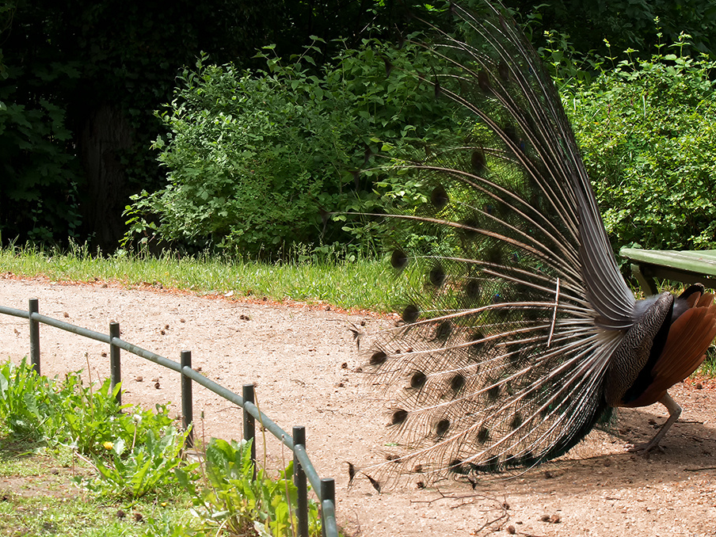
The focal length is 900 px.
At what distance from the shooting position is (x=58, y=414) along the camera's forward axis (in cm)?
542

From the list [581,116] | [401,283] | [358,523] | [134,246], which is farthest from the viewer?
[134,246]

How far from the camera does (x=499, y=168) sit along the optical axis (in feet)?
16.9

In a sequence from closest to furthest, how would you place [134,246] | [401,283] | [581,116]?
1. [401,283]
2. [581,116]
3. [134,246]

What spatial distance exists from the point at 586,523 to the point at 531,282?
4.43 feet

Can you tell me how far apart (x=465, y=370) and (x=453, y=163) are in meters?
1.19

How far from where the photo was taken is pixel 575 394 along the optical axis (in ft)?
16.2

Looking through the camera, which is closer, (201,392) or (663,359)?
(663,359)

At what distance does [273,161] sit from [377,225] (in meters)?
6.52

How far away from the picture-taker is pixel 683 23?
14.0 m

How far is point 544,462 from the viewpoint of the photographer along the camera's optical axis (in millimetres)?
5168

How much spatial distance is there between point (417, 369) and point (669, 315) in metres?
1.38

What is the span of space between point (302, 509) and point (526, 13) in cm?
1331

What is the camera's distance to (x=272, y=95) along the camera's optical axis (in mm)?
12446

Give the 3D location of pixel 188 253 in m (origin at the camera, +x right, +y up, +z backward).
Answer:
(-2.49, 0.23, -13.15)

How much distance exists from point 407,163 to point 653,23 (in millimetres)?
10387

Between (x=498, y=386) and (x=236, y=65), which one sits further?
(x=236, y=65)

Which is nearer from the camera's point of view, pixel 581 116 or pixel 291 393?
pixel 291 393

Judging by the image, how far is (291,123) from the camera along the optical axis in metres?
12.1

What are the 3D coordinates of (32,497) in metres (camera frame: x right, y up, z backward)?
(-1.66, -1.17, -4.55)

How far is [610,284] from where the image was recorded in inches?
198

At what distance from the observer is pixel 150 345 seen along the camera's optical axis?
25.4 ft

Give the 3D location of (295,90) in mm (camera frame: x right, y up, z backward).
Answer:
(-872, 2491, -12572)
